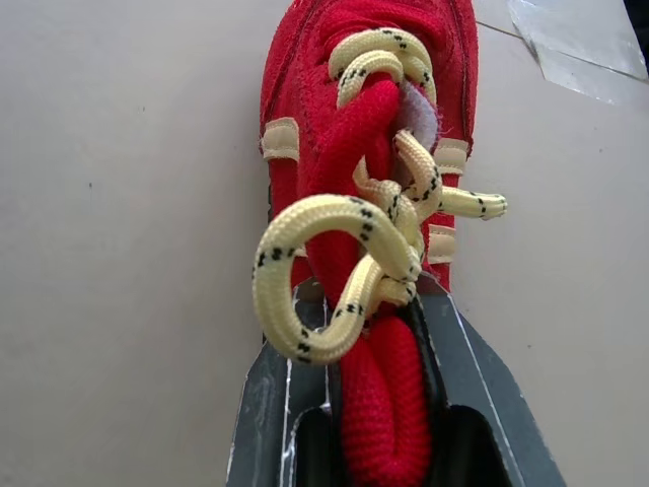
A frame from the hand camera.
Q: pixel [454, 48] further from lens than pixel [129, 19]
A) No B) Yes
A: A
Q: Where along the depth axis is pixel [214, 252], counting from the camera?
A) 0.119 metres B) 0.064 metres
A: A
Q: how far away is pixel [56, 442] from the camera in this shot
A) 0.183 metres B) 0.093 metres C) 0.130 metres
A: B
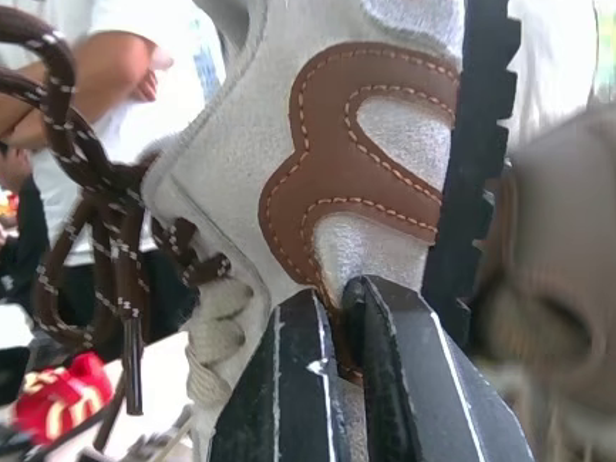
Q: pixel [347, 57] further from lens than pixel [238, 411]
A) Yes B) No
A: A
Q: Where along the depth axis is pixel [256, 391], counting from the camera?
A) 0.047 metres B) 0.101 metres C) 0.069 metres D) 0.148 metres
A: C
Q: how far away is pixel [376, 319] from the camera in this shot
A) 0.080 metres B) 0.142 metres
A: A
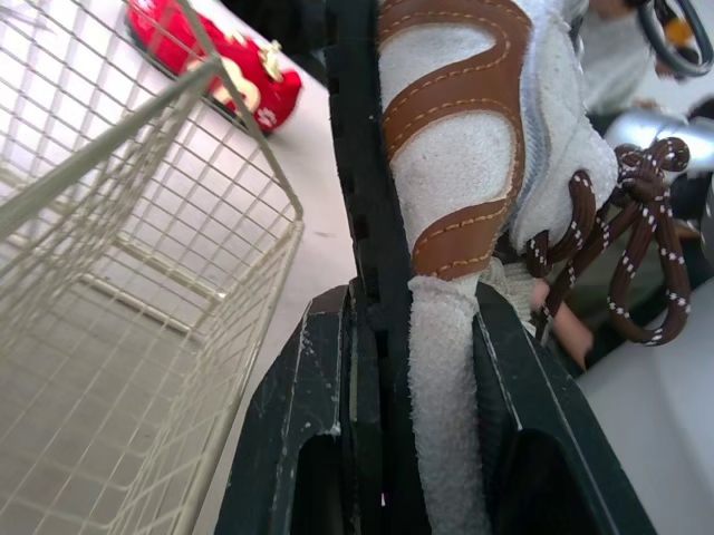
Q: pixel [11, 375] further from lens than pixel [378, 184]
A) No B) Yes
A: B
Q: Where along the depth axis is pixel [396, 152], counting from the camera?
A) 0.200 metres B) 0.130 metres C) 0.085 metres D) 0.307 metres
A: C
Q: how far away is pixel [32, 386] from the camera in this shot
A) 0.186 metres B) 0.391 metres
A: A
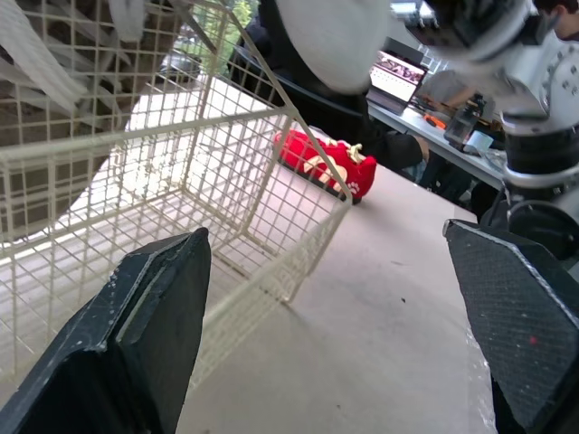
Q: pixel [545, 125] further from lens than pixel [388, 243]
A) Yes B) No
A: B
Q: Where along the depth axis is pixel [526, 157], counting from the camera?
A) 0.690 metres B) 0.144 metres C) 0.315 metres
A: C
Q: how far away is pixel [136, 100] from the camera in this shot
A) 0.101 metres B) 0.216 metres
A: B
